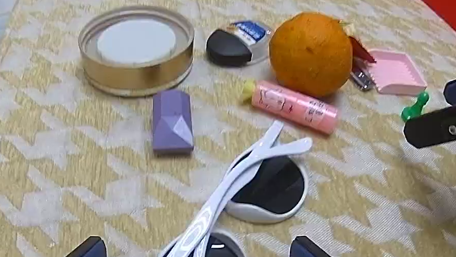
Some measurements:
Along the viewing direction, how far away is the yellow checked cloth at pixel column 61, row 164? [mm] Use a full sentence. Seen from the camera, the yellow checked cloth at pixel column 61, row 164 lies at a depth of 201 mm.
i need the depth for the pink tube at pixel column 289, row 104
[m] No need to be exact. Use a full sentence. The distance between the lens and the pink tube at pixel column 289, row 104 is 0.22 m.
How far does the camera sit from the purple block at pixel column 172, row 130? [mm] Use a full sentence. The distance between the lens and the purple block at pixel column 172, row 130 is 205 mm.
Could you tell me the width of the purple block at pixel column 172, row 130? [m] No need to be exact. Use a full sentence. Measured across, the purple block at pixel column 172, row 130 comes to 0.02 m.
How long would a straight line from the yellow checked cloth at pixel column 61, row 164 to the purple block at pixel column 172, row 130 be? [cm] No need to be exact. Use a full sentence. A straight line from the yellow checked cloth at pixel column 61, row 164 to the purple block at pixel column 172, row 130 would be 6 cm long.
